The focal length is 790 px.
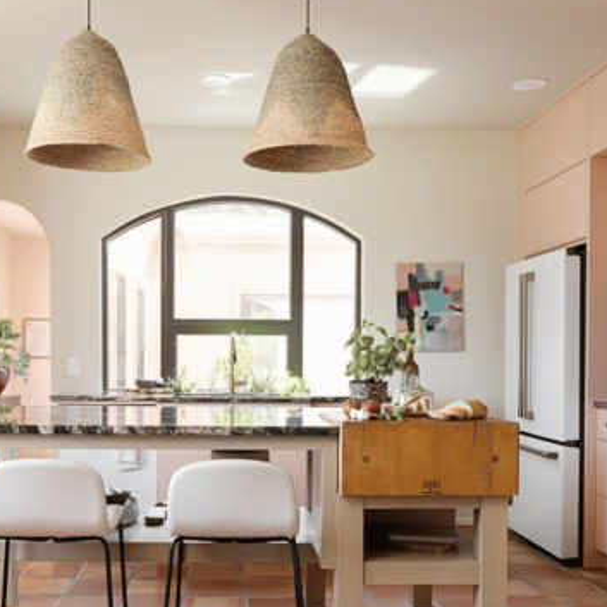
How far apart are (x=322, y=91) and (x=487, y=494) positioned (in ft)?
4.68

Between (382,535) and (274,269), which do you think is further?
(274,269)

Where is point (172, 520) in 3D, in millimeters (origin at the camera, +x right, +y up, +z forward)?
(-422, -700, 2465)

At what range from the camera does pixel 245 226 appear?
643cm

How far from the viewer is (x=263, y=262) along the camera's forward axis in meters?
6.78

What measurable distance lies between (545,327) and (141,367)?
13.2ft

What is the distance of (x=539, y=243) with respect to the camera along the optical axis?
5.22 m

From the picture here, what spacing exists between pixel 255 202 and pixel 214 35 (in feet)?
5.67

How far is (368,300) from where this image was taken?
5.51 metres

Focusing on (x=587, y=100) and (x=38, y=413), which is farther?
(x=587, y=100)

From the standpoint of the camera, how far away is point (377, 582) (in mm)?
2617

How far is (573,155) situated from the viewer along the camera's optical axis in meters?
4.77

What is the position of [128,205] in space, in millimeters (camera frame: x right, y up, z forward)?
(-1219, 675, 5467)

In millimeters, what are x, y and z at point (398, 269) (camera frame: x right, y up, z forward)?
(650, 230, 5574)

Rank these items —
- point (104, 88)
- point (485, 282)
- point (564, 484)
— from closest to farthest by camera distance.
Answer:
point (104, 88), point (564, 484), point (485, 282)

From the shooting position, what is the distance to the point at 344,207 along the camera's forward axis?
557 cm

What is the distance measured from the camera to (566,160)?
191 inches

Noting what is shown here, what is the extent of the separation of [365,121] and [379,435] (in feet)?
10.8

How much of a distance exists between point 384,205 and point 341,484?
3.33 meters

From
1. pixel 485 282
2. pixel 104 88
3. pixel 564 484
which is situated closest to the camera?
pixel 104 88

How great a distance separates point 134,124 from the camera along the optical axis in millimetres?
2659

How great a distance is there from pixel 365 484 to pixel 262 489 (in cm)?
34

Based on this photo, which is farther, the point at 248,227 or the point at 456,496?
the point at 248,227
